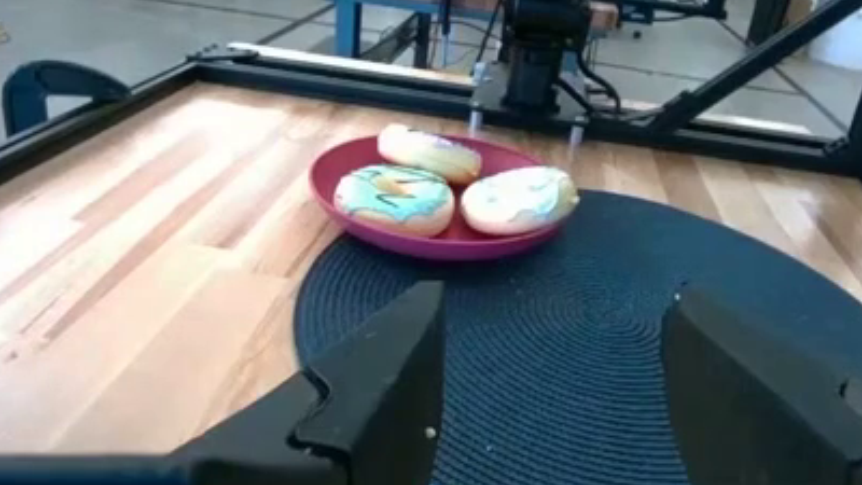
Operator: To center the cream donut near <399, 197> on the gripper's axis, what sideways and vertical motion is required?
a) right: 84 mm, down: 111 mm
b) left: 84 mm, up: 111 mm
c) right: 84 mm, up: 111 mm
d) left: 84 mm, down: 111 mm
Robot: d) left: 84 mm, down: 111 mm
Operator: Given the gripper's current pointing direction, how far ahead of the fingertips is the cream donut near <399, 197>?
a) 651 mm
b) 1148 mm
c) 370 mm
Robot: c) 370 mm
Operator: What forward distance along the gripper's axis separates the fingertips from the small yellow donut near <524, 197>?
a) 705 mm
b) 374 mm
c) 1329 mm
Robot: b) 374 mm
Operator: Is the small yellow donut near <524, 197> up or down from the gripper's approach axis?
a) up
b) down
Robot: b) down
